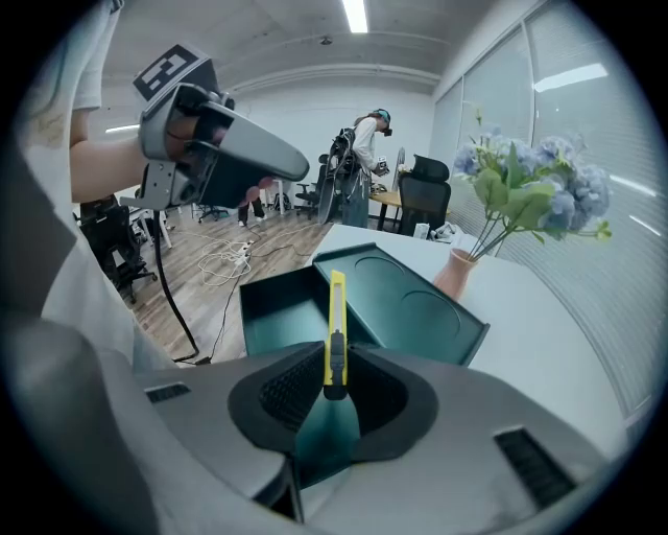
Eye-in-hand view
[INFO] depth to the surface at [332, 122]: 2.42 metres
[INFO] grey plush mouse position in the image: Can't see any grey plush mouse
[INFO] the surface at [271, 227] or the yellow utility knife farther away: The surface at [271, 227]
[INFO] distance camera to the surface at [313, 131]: 2.59 metres
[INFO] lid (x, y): [408, 308]
